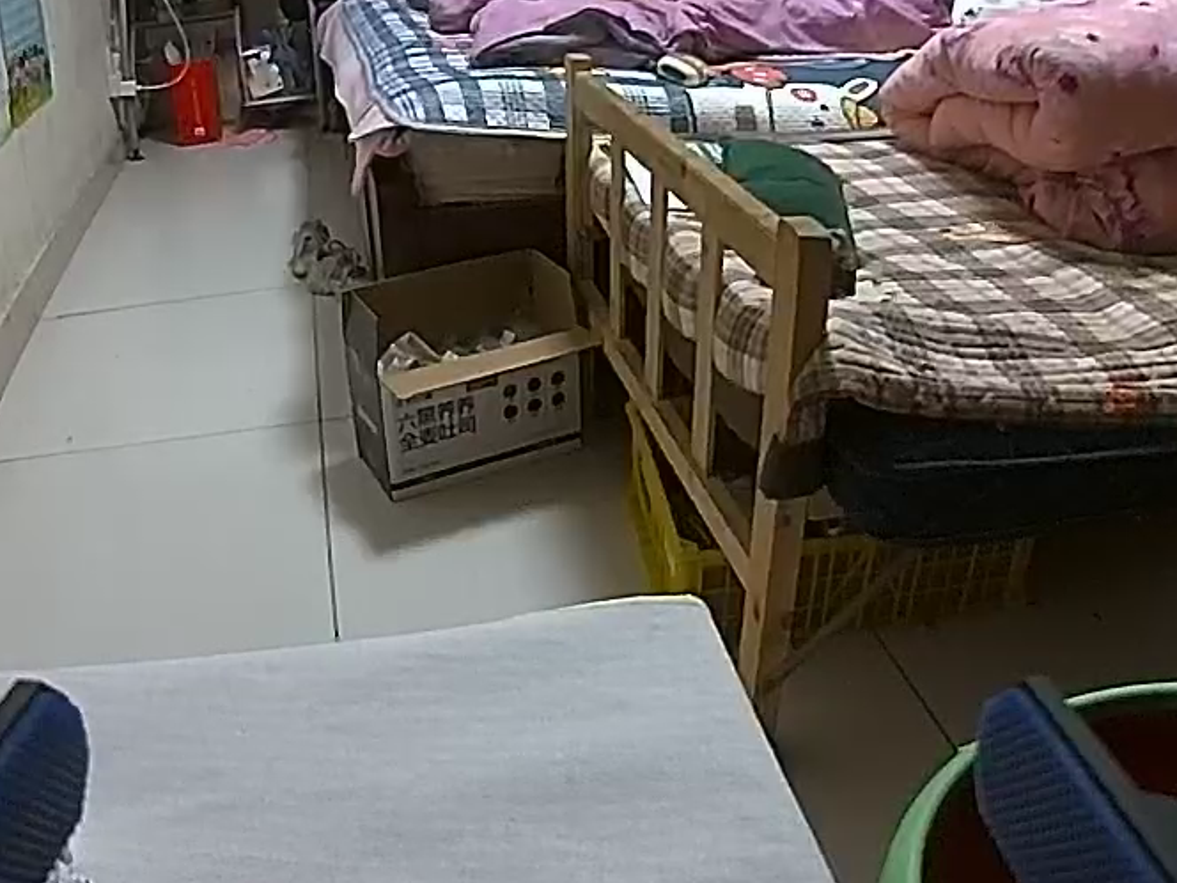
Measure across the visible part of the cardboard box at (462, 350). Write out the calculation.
Real span ≈ 27.7 cm
Edge pixels: (438, 269), (497, 466)
Span in the image = sqrt((497 - 438)^2 + (466 - 269)^2) = 206 px
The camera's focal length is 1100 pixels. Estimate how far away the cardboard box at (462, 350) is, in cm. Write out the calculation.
Distance from the camera = focal length * real span / span in the image = 1100 * 27.7 / 206 = 147.9 cm
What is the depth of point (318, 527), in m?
1.41
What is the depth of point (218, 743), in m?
0.47
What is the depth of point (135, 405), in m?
1.74
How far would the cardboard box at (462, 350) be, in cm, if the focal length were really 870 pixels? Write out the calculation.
Distance from the camera = focal length * real span / span in the image = 870 * 27.7 / 206 = 117.0 cm
